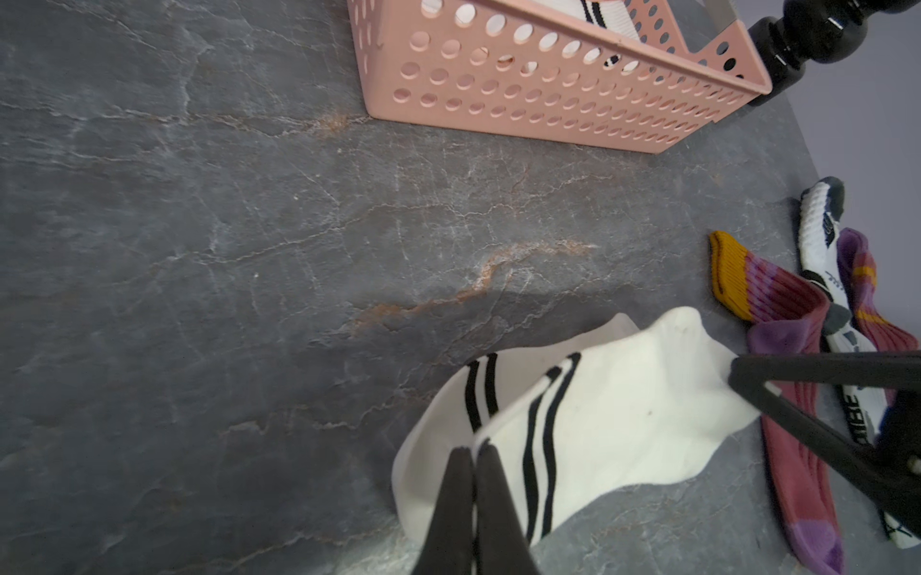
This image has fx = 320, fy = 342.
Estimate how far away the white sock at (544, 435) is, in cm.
15.3
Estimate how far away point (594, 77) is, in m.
0.18
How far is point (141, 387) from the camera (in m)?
0.12
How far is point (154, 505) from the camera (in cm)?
10.8
